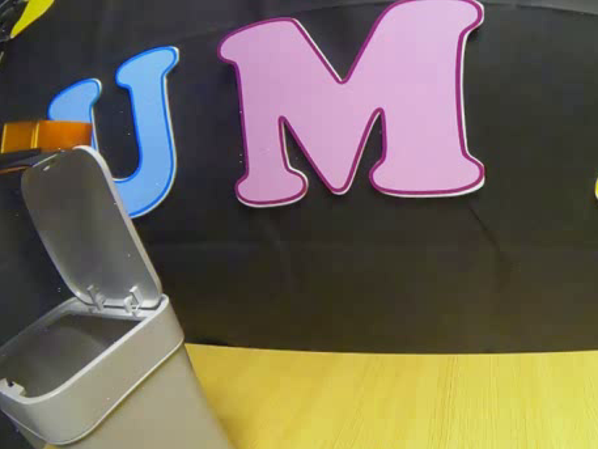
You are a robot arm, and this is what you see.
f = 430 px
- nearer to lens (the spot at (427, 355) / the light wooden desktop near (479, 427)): The light wooden desktop near (479, 427)
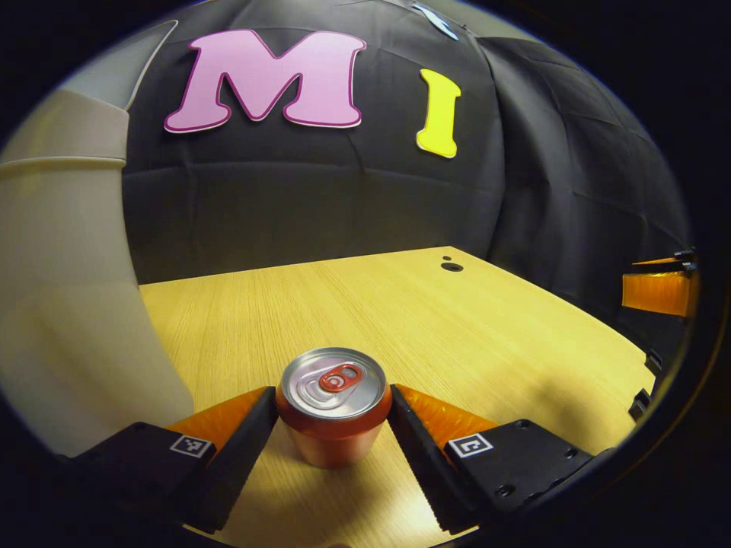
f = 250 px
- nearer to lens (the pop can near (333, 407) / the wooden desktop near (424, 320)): The pop can
